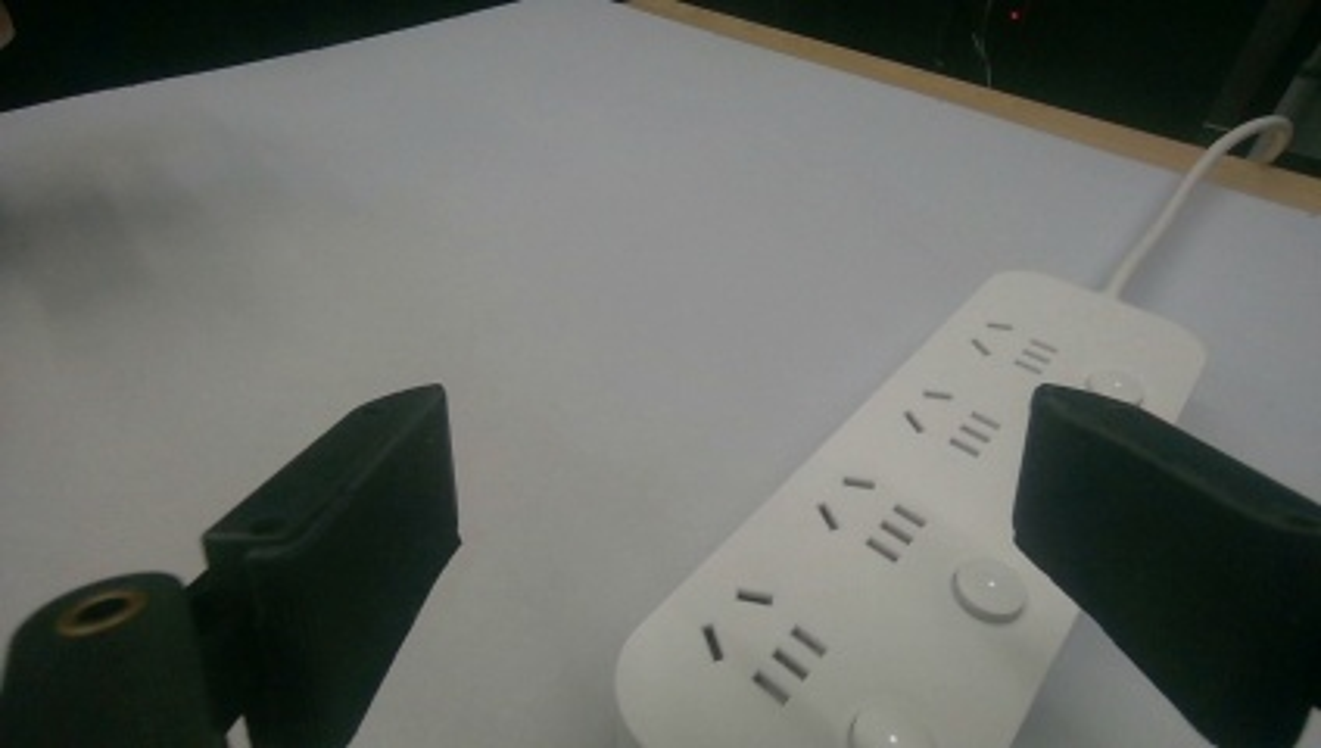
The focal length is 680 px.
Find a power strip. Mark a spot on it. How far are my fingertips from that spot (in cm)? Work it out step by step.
Where the fingertips would meet: at (713, 413), depth ≈ 11.2 cm
Power strip: at (864, 628), depth ≈ 13.8 cm
Ahead = object depth - fingertip depth = 13.8 - 11.2 = 2.6 cm
Right of the fingertips ≈ 3.3 cm
Down from the fingertips ≈ 4.6 cm
Distance = sqrt(ahead^2 + right^2 + down^2) = sqrt(2.6^2 + 3.3^2 + 4.6^2) = 6.2 cm
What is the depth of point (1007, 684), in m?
0.13
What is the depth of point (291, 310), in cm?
27.2
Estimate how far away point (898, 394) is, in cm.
18.9
